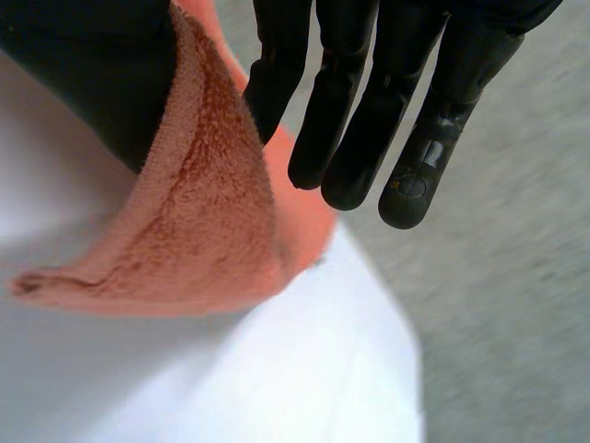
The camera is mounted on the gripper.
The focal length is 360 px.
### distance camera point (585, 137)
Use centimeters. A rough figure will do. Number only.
45

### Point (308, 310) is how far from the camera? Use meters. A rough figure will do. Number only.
0.33

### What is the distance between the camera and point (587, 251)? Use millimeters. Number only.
480

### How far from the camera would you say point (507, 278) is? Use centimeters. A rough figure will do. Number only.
52

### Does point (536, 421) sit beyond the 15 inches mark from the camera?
Yes

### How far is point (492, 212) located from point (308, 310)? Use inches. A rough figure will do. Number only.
13

